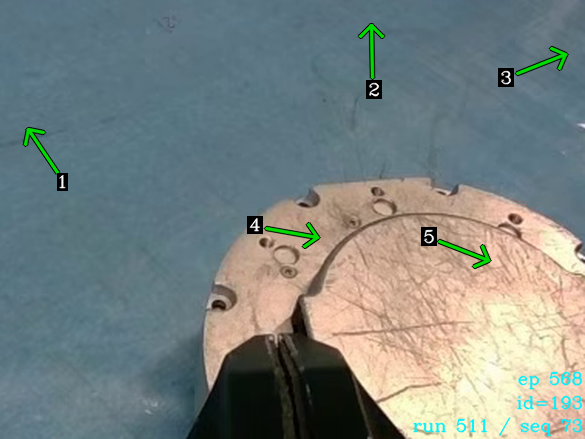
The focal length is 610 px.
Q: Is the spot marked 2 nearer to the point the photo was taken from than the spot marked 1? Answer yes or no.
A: No.
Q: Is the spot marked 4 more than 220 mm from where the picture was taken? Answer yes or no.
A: No.
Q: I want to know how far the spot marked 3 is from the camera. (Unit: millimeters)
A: 306 mm.
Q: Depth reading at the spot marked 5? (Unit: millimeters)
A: 120 mm.
